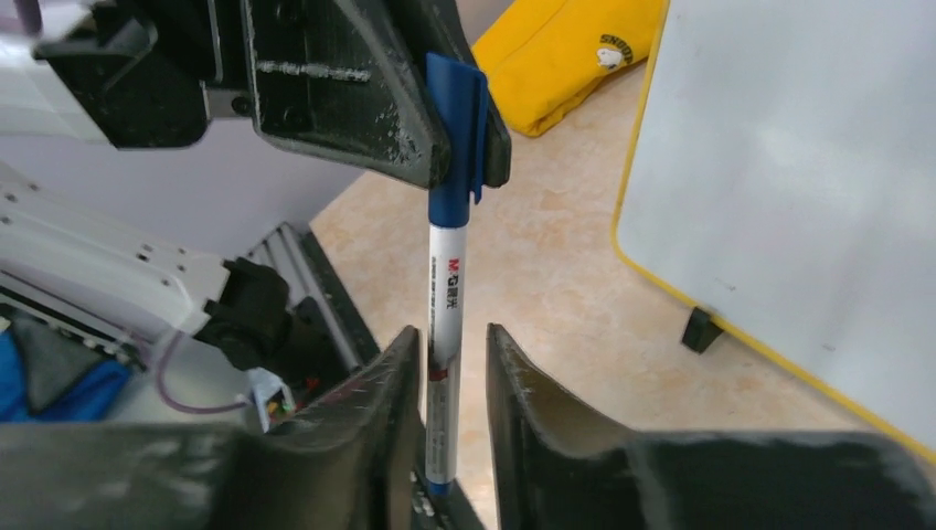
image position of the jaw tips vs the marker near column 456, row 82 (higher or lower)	lower
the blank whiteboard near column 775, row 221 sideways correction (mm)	right: 186
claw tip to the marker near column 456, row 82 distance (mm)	75
